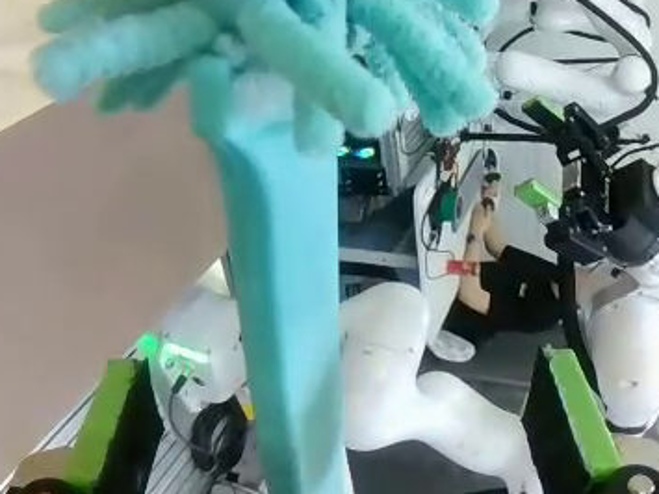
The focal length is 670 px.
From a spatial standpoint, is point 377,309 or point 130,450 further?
point 377,309

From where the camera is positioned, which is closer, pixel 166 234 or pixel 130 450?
pixel 130 450

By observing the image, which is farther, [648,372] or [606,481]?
[648,372]

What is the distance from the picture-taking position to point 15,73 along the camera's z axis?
19.6 cm

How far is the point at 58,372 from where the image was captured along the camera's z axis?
665mm

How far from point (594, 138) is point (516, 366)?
8.835ft

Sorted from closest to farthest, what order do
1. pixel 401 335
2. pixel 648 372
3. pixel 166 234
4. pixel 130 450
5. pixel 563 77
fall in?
pixel 130 450
pixel 648 372
pixel 166 234
pixel 401 335
pixel 563 77

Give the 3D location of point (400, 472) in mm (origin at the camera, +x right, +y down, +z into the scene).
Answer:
(353, 1143, 3268)

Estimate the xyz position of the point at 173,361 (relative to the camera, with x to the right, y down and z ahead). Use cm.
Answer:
(-24.3, 18.0, 102.6)

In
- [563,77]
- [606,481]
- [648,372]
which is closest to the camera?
[606,481]

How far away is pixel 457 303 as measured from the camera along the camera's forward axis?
2727 mm

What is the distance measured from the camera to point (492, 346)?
3.113 m

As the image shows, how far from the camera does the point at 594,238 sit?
568mm

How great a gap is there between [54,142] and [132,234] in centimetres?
16.1

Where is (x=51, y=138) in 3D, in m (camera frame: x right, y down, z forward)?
(-0.277, -0.104, 0.623)

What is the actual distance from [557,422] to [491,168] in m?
2.690

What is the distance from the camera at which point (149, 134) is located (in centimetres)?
76.0

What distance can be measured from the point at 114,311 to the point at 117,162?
0.169 metres

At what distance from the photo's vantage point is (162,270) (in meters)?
0.809

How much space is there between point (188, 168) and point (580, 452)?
2.531 feet

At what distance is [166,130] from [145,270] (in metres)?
0.169

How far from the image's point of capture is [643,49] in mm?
1601

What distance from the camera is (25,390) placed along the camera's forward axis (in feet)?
2.048
